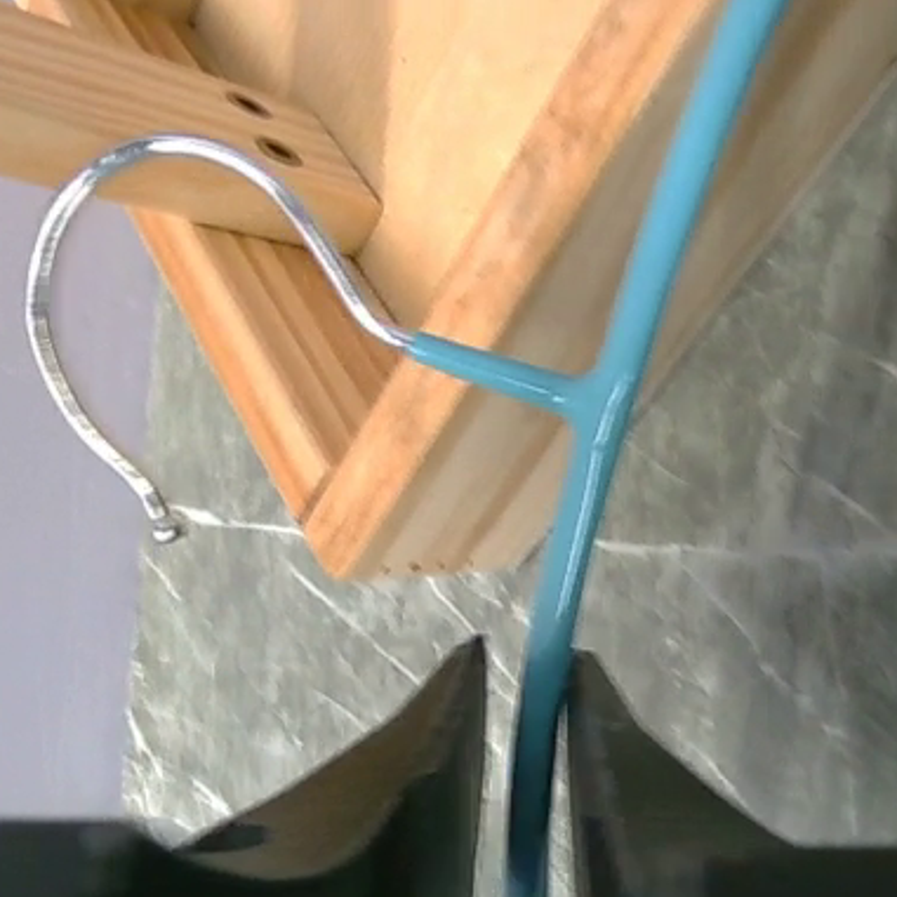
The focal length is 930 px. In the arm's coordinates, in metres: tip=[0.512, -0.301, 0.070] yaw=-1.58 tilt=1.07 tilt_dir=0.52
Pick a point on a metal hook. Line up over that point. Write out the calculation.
Metal hook: pixel (135, 151)
Where the gripper would land: (702, 644)
Error right in the picture ≈ -0.092 m
Error up in the picture ≈ 0.101 m
Picture right, in the arm's axes = (cos(yaw), sin(yaw)) = (cos(-1.58), sin(-1.58)) = (-0.009, -1.000)
Picture up, in the arm's axes = (-sin(yaw), cos(yaw)) = (1.000, -0.009)
Move = error right · picture right + error up · picture up = -0.092 · (-0.009, -1.000) + 0.101 · (1.000, -0.009) = (0.102, 0.091) m
Goal = tip + move = (0.512, -0.301) + (0.102, 0.091) = (0.614, -0.210) m
Length of the move = √(0.102² + 0.091²) = 0.137 m
Already lined up (within 0.02 m)? 0.137 ≥ 0.02, so no
